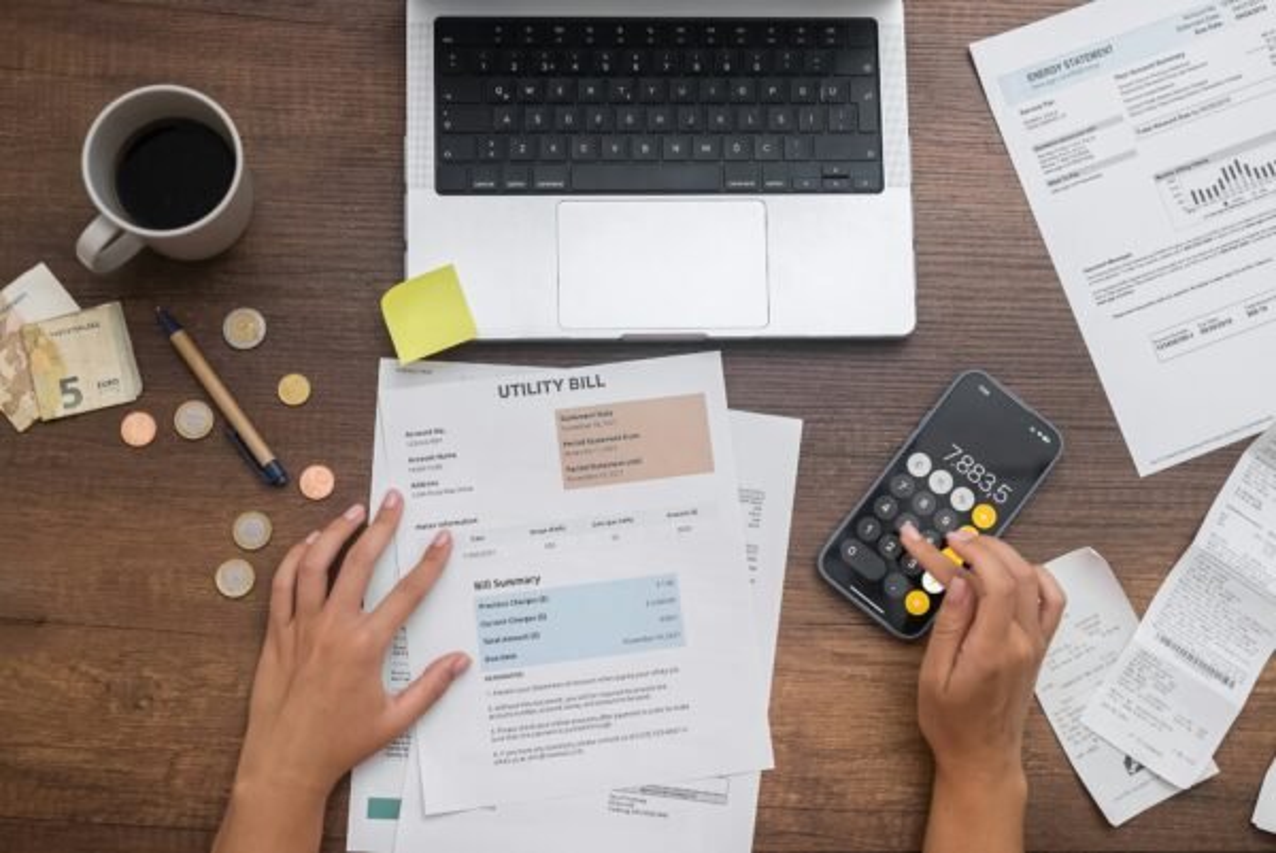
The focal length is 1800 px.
To grasp the white coffee mug, the gripper must open about 9.9 cm.
The smartphone is roughly 8.0 cm across.
Measured end to end, the smartphone is approximately 15.8 cm.
The utility bill document at [581, 579] is roughly 19.7 cm across.
